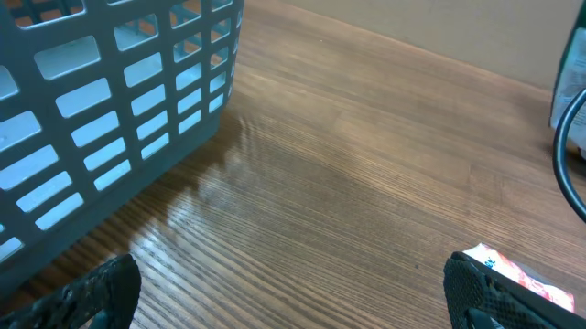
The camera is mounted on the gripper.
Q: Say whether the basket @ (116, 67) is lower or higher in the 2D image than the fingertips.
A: Higher.
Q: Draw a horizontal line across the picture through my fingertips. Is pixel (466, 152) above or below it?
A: Above.
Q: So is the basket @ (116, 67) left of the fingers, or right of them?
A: Left.
